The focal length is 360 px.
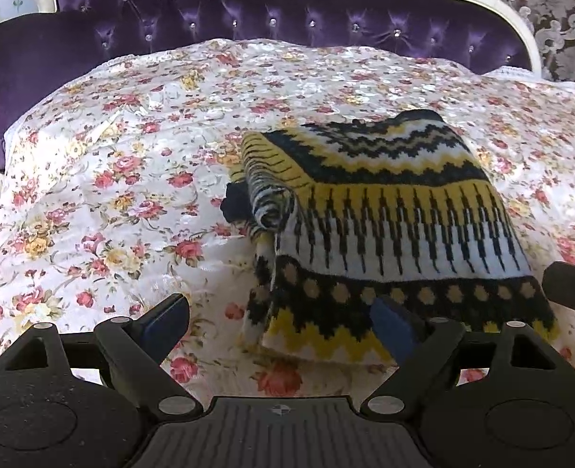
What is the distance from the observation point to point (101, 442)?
1.86 inches

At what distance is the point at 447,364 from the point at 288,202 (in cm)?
17.0

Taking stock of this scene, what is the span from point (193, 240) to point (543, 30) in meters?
0.920

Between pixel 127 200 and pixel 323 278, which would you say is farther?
pixel 127 200

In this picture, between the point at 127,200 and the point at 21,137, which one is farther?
the point at 21,137

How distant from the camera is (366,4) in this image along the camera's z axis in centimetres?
65.3

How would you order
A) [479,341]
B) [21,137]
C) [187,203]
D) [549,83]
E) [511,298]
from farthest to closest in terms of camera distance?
[549,83] > [21,137] > [187,203] > [511,298] > [479,341]

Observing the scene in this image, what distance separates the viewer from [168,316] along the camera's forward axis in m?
0.121

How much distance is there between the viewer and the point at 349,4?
0.661 metres

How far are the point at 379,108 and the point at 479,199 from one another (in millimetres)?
280

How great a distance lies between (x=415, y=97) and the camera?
0.516 meters

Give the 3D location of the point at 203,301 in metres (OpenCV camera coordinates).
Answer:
(-0.059, 0.047, 0.241)

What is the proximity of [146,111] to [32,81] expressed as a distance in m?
0.319

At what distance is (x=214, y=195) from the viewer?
335mm

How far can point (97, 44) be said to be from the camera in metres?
0.639

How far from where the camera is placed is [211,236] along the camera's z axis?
0.949ft

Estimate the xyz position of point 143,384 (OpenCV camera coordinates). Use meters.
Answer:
(-0.031, 0.032, 0.067)

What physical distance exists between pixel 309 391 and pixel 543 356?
5.76 inches

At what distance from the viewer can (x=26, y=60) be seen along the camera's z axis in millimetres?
485

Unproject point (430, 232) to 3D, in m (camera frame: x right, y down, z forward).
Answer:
(0.095, 0.000, 0.221)

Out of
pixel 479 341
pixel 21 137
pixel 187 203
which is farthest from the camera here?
pixel 21 137

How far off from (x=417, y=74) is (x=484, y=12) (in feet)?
0.928

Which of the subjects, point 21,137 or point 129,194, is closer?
point 129,194
